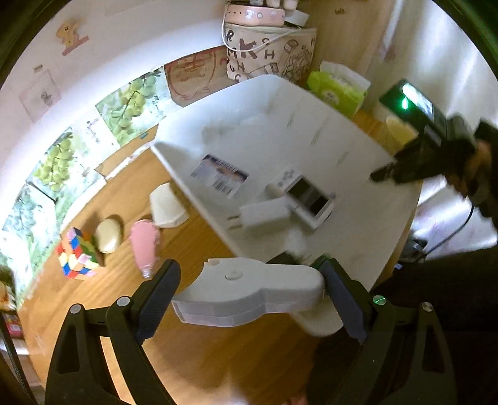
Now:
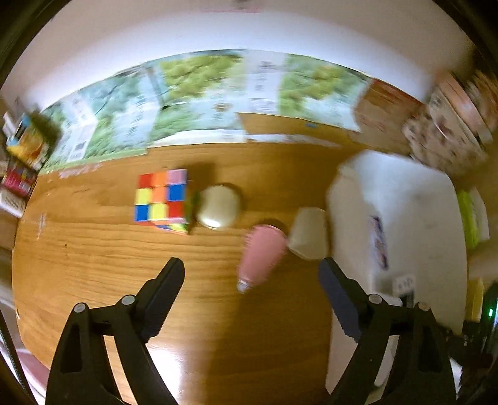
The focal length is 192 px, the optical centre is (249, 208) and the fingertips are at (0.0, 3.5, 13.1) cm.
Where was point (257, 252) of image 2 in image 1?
[138, 244]
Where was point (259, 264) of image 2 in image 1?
[145, 250]
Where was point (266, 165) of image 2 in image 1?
[124, 186]
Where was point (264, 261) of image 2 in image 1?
[147, 246]
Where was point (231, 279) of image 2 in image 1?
[142, 275]
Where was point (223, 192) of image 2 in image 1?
[104, 224]
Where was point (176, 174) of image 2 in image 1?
[71, 232]
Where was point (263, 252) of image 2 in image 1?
[142, 241]
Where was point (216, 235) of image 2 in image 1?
[118, 254]
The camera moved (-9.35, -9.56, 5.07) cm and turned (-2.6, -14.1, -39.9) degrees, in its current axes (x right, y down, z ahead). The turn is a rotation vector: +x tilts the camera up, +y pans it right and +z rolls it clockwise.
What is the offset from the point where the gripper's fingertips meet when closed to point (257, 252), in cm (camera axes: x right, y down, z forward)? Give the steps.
Same point in image 1: (138, 244)
Lens distortion: too large to triangulate
Depth by eye ≈ 20.4 cm
Right of the camera = (x − centre x) × depth ÷ focal length = (257 − 249) × 20.4 ÷ 192 = 0.8 cm
Down from the camera = (y − centre y) × depth ÷ focal length = (252 − 208) × 20.4 ÷ 192 = 4.7 cm
Offset = (right, down, depth) − fingertips = (0.8, 4.7, 20.4) − (0.0, 3.5, 13.1) = (0.8, 1.2, 7.3) cm
Is that point where the fingertips would close? no
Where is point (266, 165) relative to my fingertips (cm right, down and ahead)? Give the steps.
Same point in image 1: (124, 186)
Lens distortion: too large to triangulate
Depth by eye ≈ 26.1 cm
Right of the camera = (x − centre x) × depth ÷ focal length = (266 − 249) × 26.1 ÷ 192 = 2.3 cm
Down from the camera = (y − centre y) × depth ÷ focal length = (165 − 208) × 26.1 ÷ 192 = -5.8 cm
Offset = (right, down, depth) − fingertips = (2.3, -5.8, 26.1) − (0.0, 3.5, 13.1) = (2.3, -9.3, 13.0) cm
Is that point where the fingertips would close? no
